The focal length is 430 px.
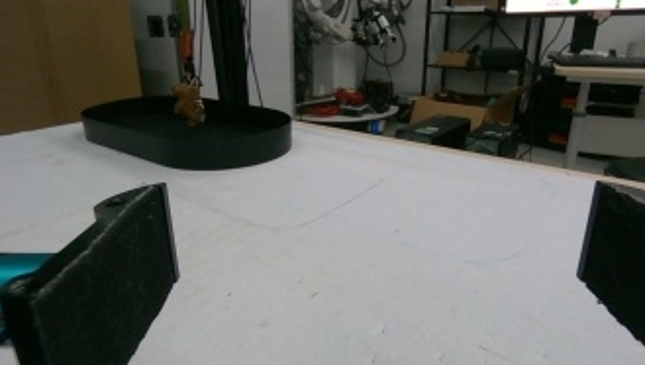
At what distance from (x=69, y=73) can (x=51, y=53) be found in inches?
3.66

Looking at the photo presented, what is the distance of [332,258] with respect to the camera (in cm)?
25.5

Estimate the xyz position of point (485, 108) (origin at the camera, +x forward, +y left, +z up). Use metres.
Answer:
(2.390, -0.922, 0.417)

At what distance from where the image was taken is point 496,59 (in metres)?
2.817

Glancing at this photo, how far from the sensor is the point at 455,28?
3.174 m

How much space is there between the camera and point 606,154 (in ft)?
5.442

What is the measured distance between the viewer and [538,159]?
95.46 inches

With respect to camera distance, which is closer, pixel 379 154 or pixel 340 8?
pixel 379 154

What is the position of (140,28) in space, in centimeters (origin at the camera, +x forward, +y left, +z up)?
(222.5, 95.0, 80.2)

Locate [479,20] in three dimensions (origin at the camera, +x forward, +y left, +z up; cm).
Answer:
(304.2, -113.3, 116.9)

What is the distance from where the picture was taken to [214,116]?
0.586m

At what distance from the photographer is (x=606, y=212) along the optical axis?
0.267ft

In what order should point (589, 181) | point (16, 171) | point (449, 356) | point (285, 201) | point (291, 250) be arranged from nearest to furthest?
point (449, 356), point (291, 250), point (285, 201), point (589, 181), point (16, 171)

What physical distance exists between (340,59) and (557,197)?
2.983 metres

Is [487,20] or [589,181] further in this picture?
[487,20]

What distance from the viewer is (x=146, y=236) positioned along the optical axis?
8.5cm

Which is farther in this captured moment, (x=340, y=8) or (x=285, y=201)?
(x=340, y=8)

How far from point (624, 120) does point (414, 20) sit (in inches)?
79.95

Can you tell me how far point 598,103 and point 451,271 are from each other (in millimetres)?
2565

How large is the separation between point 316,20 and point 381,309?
2.779m

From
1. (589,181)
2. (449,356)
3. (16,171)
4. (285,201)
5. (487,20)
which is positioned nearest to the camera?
(449,356)

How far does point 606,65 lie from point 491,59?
1.690m

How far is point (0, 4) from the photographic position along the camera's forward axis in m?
1.599
